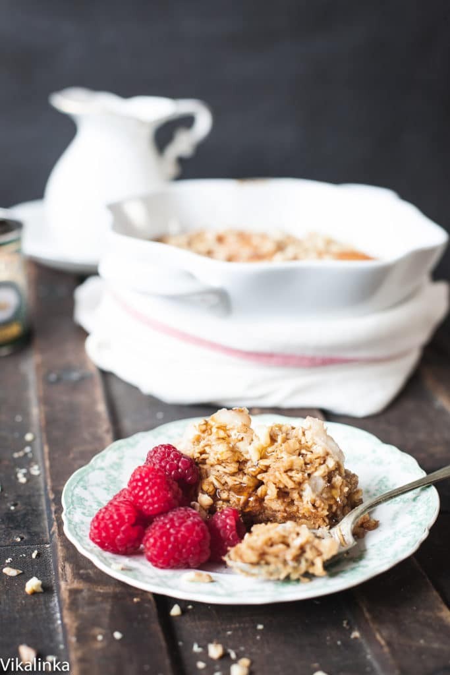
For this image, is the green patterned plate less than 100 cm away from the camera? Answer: yes
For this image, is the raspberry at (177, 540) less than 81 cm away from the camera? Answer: yes
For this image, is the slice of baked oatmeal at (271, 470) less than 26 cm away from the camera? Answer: no
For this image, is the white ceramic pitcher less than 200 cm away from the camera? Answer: yes
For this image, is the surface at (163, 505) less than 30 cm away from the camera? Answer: no
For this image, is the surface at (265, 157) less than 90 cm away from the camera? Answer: no
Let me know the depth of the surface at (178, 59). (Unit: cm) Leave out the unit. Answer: 127.1
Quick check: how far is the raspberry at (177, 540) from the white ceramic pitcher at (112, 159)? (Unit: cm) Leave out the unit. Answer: 50.1
